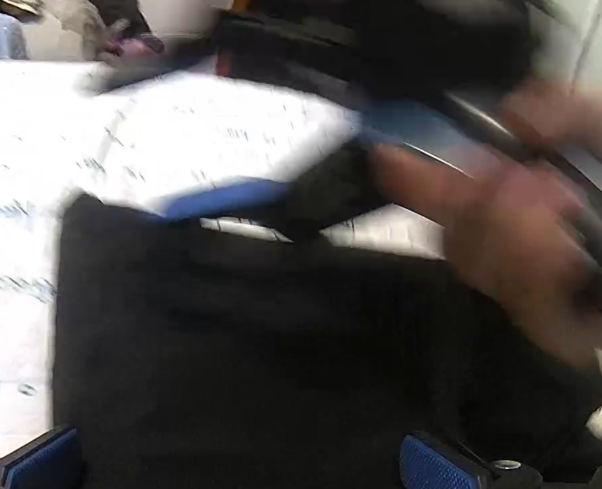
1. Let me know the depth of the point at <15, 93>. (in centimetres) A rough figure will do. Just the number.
45
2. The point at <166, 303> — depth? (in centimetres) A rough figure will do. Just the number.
20
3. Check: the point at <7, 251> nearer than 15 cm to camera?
no
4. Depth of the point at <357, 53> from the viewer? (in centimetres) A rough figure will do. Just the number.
17
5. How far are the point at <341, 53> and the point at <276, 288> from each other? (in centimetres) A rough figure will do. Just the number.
11
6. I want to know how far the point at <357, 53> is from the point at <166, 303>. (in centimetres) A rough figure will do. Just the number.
12
